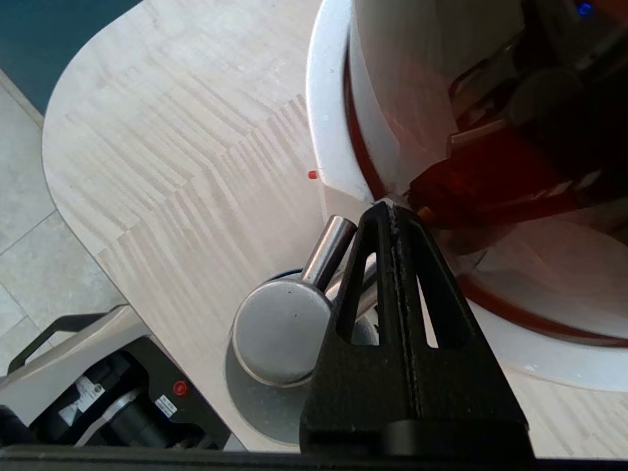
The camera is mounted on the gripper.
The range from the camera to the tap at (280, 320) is 10.8 centimeters.
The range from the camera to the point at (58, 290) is 120.6 centimeters.
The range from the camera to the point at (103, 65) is 43.4 centimeters.
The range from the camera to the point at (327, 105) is 13.4 centimeters.
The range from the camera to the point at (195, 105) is 41.4 centimeters.
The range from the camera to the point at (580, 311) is 11.2 centimeters.
